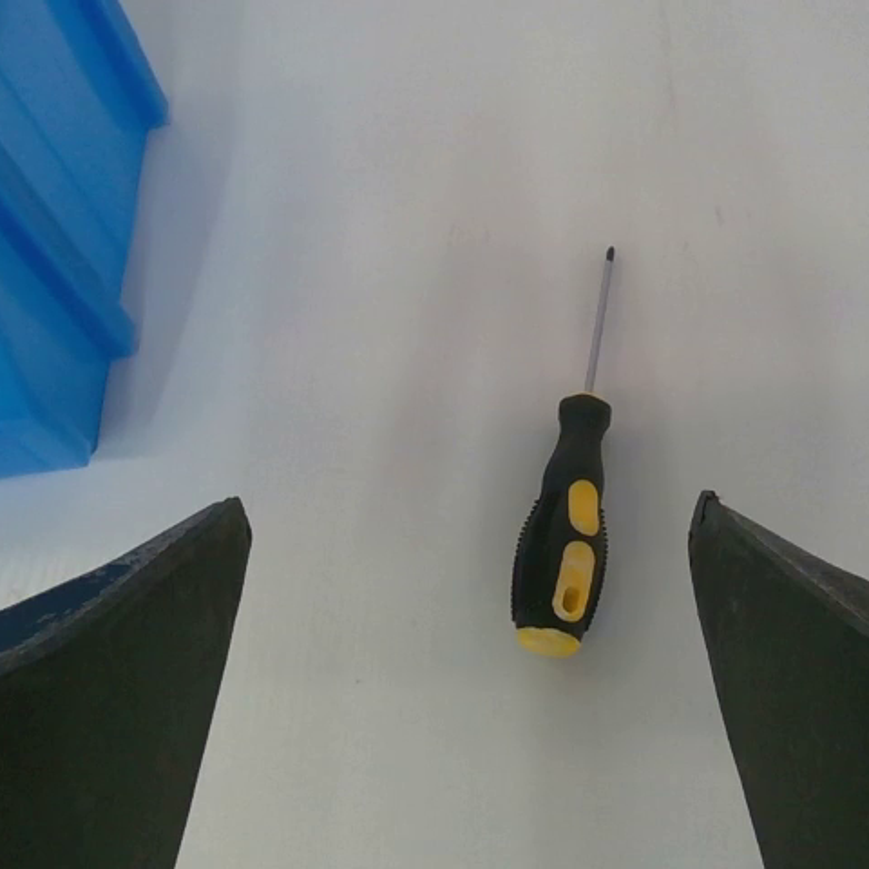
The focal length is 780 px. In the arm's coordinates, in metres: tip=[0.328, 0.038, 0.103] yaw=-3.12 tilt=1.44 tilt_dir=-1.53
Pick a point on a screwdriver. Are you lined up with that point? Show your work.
Screwdriver: at (560, 551)
Where the gripper would land if lowered straight down: (508, 658)
Gap right in the picture ~ 0.018 m
Gap up in the picture ~ 0.024 m
Picture right, in the arm's axes = (cos(yaw), sin(yaw)) = (cos(-3.12), sin(-3.12)) = (-1.000, -0.022)
Picture up, in the arm's axes = (-sin(yaw), cos(yaw)) = (0.022, -1.000)
Move = gap right * picture right + gap up * picture up = 0.018 * (-1.000, -0.022) + 0.024 * (0.022, -1.000) = (-0.017, -0.024) m
Goal = tip + move = (0.328, 0.038) + (-0.017, -0.024) = (0.311, 0.014) m
Distance to move = sqrt((-0.017)**2 + (-0.024)**2) = 0.029 m
Lined up (within 0.02 m)? 0.029 >= 0.02, so no
